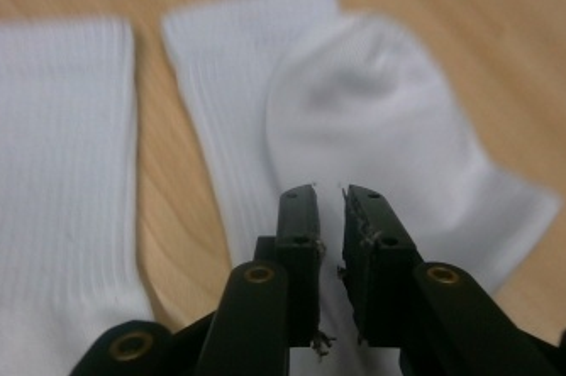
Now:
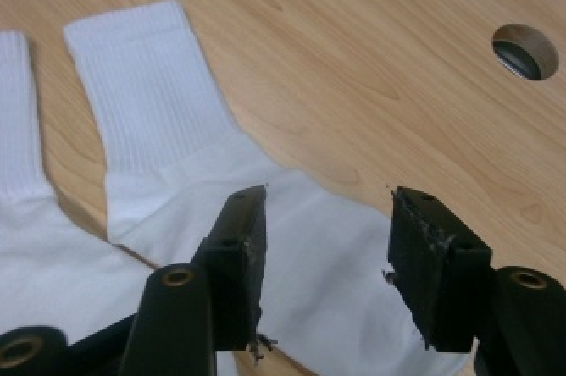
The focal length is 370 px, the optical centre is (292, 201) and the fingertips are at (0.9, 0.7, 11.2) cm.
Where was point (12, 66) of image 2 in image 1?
[109, 73]
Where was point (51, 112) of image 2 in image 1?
[155, 157]
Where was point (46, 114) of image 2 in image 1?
[148, 159]
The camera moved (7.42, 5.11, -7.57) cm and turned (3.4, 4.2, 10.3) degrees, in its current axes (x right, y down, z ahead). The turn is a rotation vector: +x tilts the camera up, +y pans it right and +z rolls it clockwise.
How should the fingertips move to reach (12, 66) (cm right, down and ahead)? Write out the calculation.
In image 1: (109, 73)
Lens distortion: small
With the camera's turn undone = (109, 73) rotated by (-3.4, -4.2, -10.3) degrees = (59, 130)
Disparity in y = 130 - 66 = 64 px
Pixels from centre = 130 - 201 = -71 px
Depth = (focal length * move down - pixels from centre * move ahead) / disparity = (370 * 5.11 - (-71) * (-7.57)) / 64 = (1890.7 - 537.47) / 64 = 1353.23 / 64 = 21.1 cm
Right of the camera ≈ -16.2 cm
Down from the camera ≈ -7.8 cm
Offset = (right, down, depth) - fingertips = (-16.2, -7.8, 21.1) - (0.9, 0.7, 11.2) = (-17.1, -8.5, 9.9) cm
Is that point where the fingertips would close? no
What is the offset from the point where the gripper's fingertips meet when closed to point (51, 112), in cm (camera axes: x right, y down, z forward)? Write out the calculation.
In image 1: (155, 157)
Lens distortion: small
With the camera's turn undone = (155, 157) rotated by (-3.4, -4.2, -10.3) degrees = (120, 206)
Disparity in y = 206 - 112 = 94 px
Pixels from centre = 206 - 201 = 5 px
Depth = (focal length * move down - pixels from centre * move ahead) / disparity = (370 * 5.11 - 5 * (-7.57)) / 94 = (1890.7 - (-37.85)) / 94 = 1928.55 / 94 = 20.5 cm
Right of the camera ≈ -13.5 cm
Down from the camera ≈ -5.0 cm
Offset = (right, down, depth) - fingertips = (-13.5, -5.0, 20.5) - (0.9, 0.7, 11.2) = (-14.4, -5.7, 9.3) cm
Is that point where the fingertips would close? no
